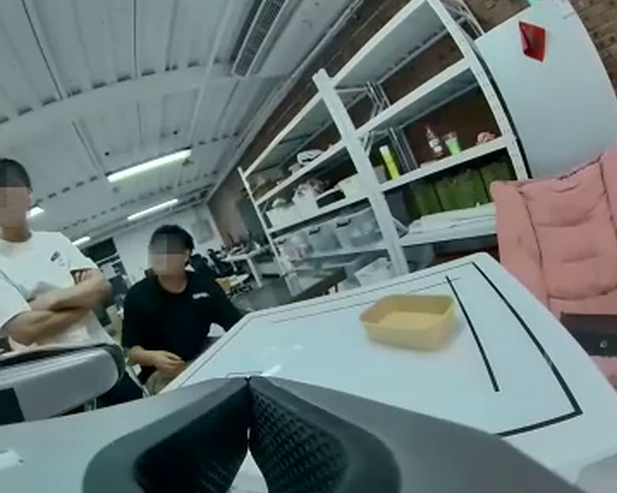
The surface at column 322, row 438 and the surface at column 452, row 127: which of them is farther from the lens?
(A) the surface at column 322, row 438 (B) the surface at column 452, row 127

B

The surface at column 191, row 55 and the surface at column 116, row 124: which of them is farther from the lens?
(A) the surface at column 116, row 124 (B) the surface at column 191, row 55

A

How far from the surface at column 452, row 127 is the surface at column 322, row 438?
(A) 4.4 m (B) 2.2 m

B

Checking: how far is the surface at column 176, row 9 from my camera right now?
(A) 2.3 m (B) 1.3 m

B

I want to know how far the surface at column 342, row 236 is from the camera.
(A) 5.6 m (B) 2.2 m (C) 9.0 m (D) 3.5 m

B

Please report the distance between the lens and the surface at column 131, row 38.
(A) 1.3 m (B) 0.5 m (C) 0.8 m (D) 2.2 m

A

